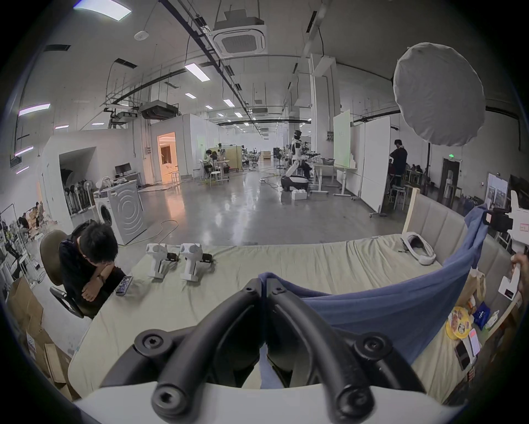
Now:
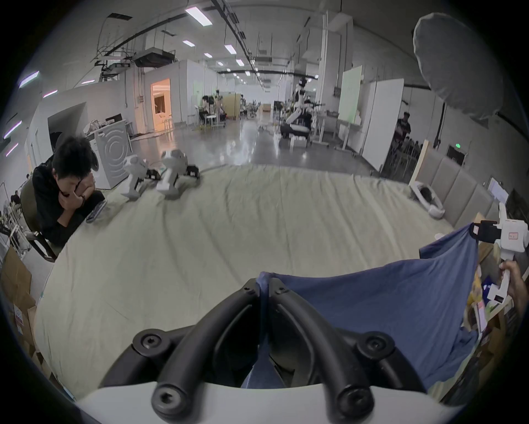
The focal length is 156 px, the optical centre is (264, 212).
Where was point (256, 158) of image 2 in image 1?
[261, 214]
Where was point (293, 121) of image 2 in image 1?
[292, 173]
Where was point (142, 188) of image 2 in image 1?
[164, 268]
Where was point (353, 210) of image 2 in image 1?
[343, 287]
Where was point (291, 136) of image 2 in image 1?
[292, 189]
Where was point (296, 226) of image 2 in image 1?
hidden
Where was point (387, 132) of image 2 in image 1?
[381, 173]
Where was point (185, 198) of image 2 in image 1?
[204, 284]
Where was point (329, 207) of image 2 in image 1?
[322, 288]
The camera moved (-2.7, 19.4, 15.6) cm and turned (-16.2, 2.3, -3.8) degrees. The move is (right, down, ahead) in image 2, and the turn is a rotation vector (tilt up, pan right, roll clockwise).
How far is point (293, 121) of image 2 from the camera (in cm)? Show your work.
Match in image 1: (292, 173)
Lens distortion: too large to triangulate
Depth by eye ≈ 336.0 cm
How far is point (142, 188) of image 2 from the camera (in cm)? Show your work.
Match in image 1: (164, 268)
Lens distortion: too large to triangulate
Depth by eye ≈ 61.9 cm
